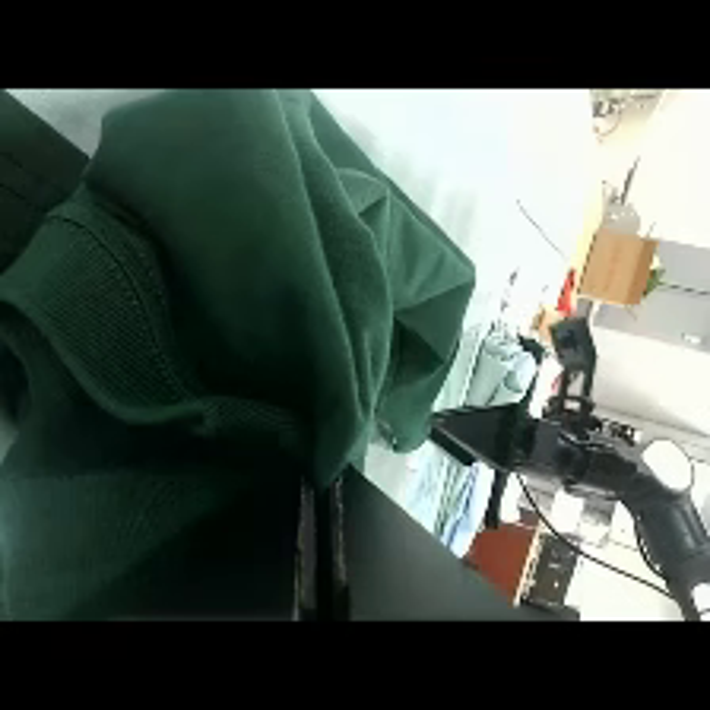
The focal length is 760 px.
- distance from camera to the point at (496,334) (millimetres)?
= 997
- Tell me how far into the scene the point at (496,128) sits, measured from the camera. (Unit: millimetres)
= 664
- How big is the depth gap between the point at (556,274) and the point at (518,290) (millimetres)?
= 375
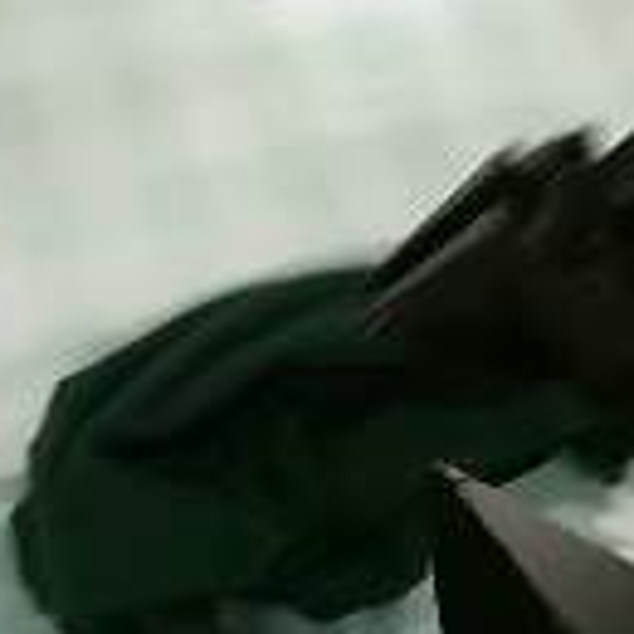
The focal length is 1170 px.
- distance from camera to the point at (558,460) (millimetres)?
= 659
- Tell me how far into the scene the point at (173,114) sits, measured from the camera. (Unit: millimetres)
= 697
